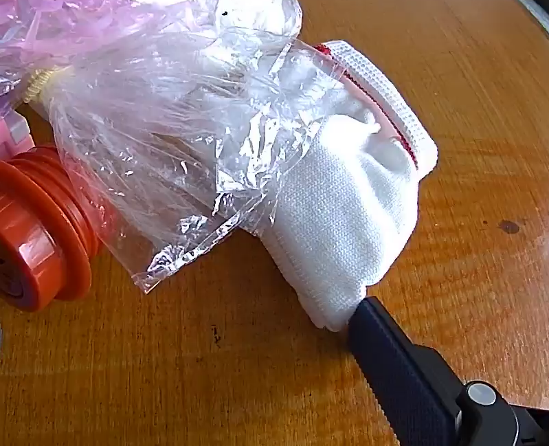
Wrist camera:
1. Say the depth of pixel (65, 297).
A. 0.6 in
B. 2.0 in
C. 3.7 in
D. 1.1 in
C.
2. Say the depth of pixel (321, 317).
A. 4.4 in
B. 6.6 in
A.
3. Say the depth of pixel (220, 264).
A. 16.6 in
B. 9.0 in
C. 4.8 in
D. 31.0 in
C.
